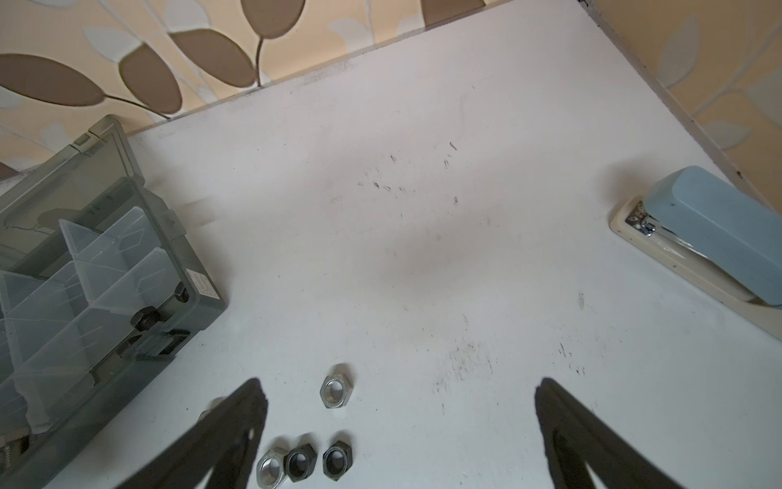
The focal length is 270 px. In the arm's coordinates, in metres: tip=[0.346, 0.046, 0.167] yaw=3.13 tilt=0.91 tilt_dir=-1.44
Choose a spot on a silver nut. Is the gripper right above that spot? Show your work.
Silver nut: pixel (338, 388)
Spot straight below the gripper: (430, 385)
Error right in the picture ≈ -0.082 m
Error up in the picture ≈ -0.003 m
Picture right, in the arm's axes = (cos(yaw), sin(yaw)) = (cos(3.13), sin(3.13)) = (-1.000, 0.012)
Picture up, in the arm's axes = (-sin(yaw), cos(yaw)) = (-0.012, -1.000)
Move = error right × picture right + error up × picture up = -0.082 × (-1.000, 0.012) + (-0.003) × (-0.012, -1.000) = (0.082, 0.002) m
Target = tip + move = (0.346, 0.046) + (0.082, 0.002) = (0.428, 0.048) m
Length of the move = √(0.082² + 0.002²) = 0.082 m
Lined up (within 0.02 m)? 0.082 ≥ 0.02, so no
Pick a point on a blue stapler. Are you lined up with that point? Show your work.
Blue stapler: pixel (696, 225)
Spot straight below the gripper: (430, 385)
Error right in the picture ≈ 0.195 m
Error up in the picture ≈ 0.099 m
Picture right, in the arm's axes = (cos(yaw), sin(yaw)) = (cos(3.13), sin(3.13)) = (-1.000, 0.012)
Picture up, in the arm's axes = (-sin(yaw), cos(yaw)) = (-0.012, -1.000)
Move = error right × picture right + error up × picture up = 0.195 × (-1.000, 0.012) + 0.099 × (-0.012, -1.000) = (-0.196, -0.097) m
Target = tip + move = (0.346, 0.046) + (-0.196, -0.097) = (0.150, -0.051) m
Length of the move = √((-0.196)² + (-0.097)²) = 0.219 m
Lined up (within 0.02 m)? 0.219 ≥ 0.02, so no
